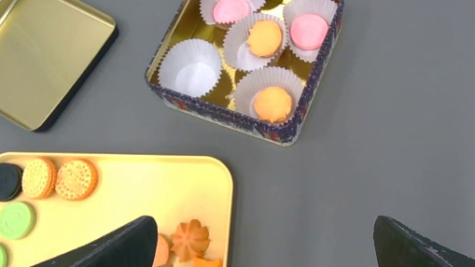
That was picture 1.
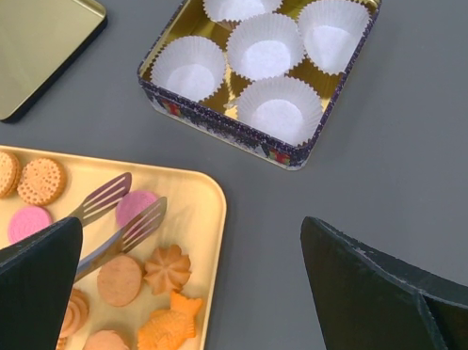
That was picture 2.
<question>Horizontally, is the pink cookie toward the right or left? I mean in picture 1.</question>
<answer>right</answer>
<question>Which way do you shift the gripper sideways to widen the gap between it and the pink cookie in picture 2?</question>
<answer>right</answer>
